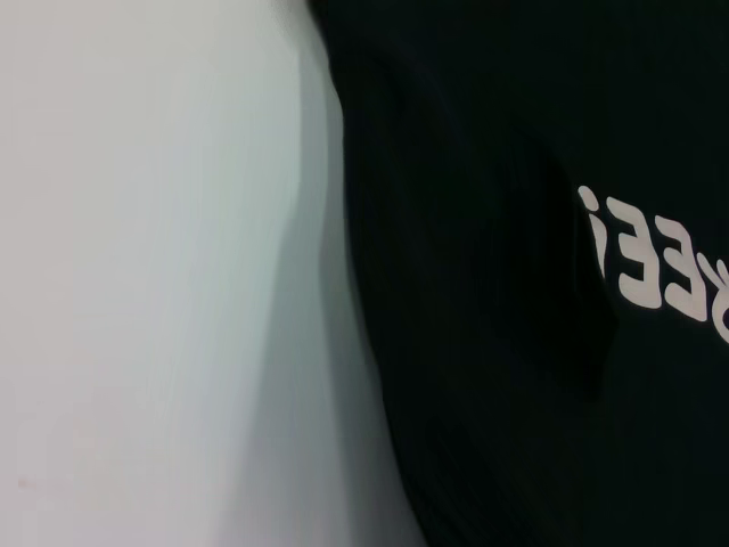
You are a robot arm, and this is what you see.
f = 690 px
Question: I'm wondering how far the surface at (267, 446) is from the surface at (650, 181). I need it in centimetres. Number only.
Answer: 26.4

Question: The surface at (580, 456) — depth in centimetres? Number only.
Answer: 24.7

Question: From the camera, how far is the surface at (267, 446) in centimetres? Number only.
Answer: 18.5

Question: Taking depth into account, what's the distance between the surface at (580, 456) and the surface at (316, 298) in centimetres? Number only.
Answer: 11.4

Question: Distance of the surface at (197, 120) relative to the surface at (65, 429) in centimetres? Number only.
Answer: 9.5

